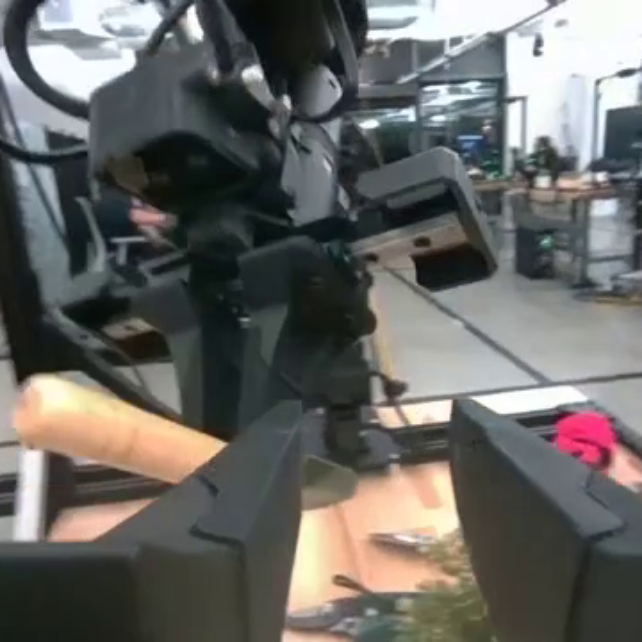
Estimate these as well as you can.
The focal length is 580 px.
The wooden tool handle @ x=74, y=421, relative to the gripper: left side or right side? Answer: left
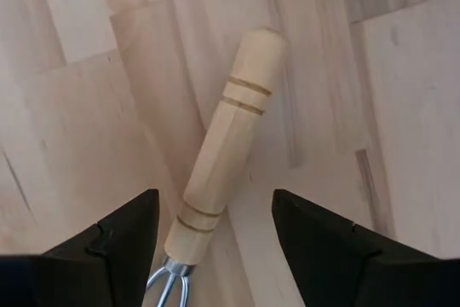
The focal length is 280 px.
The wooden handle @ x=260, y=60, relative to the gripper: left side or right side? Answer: right
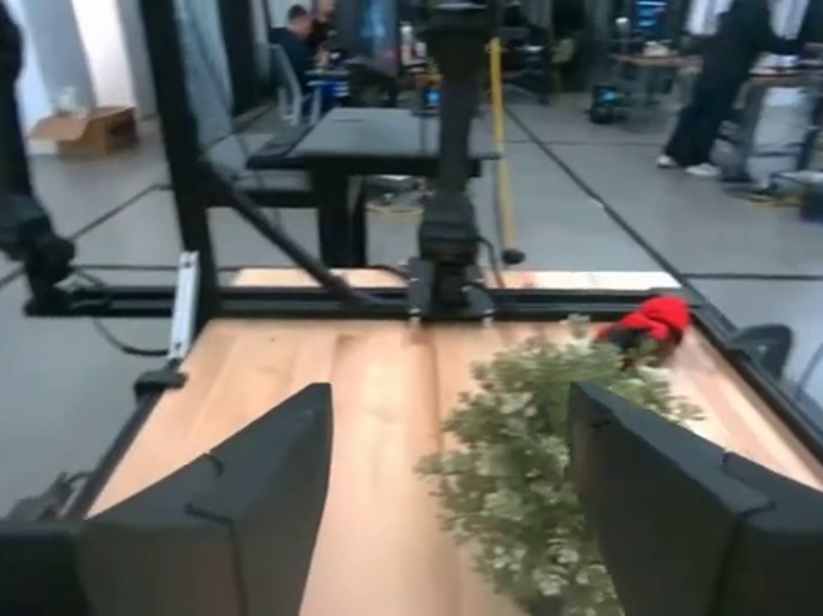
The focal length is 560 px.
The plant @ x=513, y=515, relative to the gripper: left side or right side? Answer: right
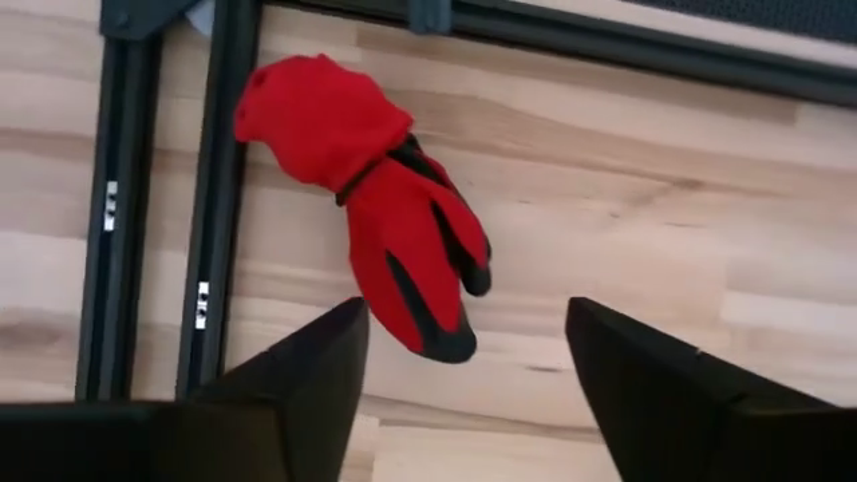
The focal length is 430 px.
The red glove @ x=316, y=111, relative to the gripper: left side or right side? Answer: left
